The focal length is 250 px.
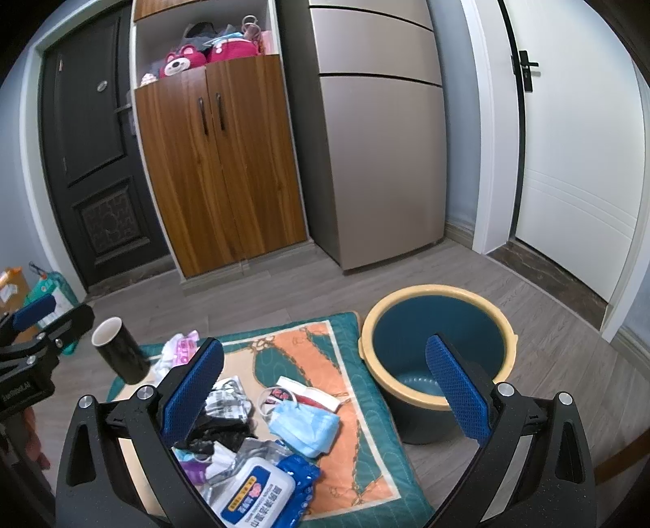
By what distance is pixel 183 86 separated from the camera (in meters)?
0.621

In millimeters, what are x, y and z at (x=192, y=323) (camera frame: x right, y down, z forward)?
(-508, 208, 846)

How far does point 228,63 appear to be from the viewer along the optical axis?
0.639 metres

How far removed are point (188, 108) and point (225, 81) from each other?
0.550ft

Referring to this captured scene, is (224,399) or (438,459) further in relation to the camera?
(438,459)

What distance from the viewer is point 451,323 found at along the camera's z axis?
17.76 inches

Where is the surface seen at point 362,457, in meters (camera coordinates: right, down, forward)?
(0.043, 0.223, 0.232)

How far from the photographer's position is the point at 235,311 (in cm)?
88.2

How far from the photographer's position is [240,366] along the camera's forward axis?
385 mm

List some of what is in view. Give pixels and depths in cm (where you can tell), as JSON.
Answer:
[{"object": "blue face mask", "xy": [305, 427], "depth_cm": 24.3}, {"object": "wet-wipe pack", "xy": [256, 492]}, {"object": "black mug", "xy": [122, 353], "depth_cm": 31.9}, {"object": "bin", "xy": [401, 338], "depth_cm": 48.9}]

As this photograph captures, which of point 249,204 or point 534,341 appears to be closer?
point 534,341

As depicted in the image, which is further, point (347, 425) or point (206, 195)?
point (206, 195)

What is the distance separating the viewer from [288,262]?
3.733ft

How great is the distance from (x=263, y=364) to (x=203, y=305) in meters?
0.680

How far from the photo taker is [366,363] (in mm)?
338

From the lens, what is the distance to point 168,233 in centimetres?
85.7

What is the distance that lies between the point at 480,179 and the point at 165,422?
116.7cm

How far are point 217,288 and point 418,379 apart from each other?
34.52 inches
